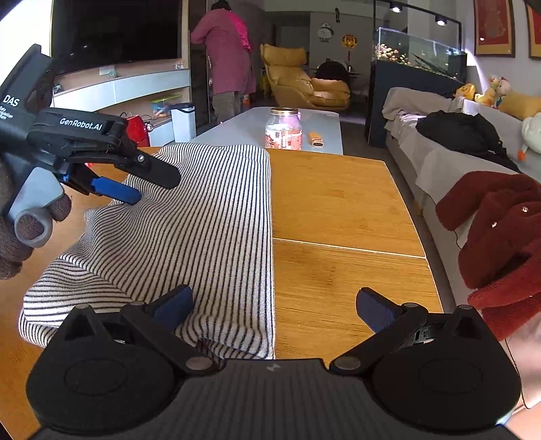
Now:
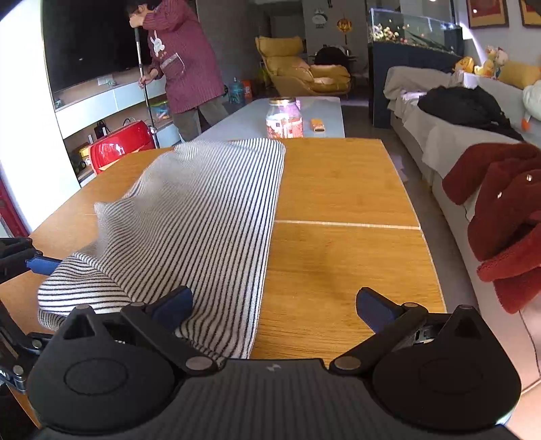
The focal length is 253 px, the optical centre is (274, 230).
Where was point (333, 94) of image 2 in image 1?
[332, 109]
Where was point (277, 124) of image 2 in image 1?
[277, 134]
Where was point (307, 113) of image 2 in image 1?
[305, 126]
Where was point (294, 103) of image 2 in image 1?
[296, 115]
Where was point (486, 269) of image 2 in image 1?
[477, 298]
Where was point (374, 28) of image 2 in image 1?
[379, 47]
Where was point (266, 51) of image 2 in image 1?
[270, 59]
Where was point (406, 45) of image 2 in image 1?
[409, 66]
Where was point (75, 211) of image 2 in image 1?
hidden
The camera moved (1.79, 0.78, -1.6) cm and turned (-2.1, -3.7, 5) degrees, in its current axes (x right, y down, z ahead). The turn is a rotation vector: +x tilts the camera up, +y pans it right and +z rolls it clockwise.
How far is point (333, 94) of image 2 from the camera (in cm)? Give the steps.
Match in image 1: (332, 109)
Lens distortion: too large to triangulate
Depth ~ 211.8 cm
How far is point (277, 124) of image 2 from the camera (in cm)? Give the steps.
Match in image 1: (277, 134)
Lens distortion: too large to triangulate
Depth ~ 74.1 cm
